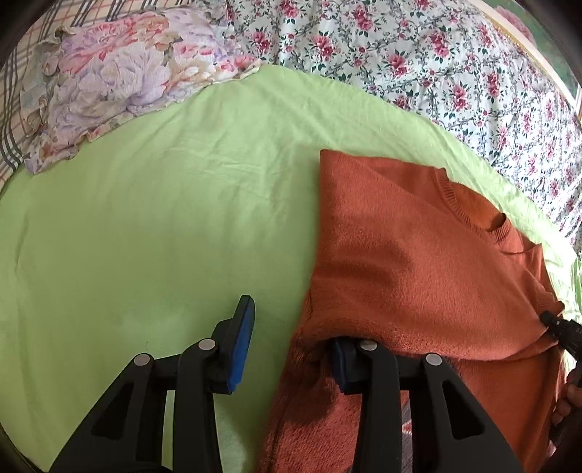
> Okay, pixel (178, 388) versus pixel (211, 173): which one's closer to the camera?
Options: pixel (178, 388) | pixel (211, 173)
pixel (178, 388)
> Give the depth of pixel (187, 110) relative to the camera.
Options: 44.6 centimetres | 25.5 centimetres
25.5 centimetres
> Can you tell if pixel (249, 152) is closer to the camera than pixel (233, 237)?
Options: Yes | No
No
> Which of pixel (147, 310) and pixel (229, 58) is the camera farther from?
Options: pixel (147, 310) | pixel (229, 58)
pixel (229, 58)
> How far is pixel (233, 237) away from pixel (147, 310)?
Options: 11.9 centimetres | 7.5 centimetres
7.5 centimetres
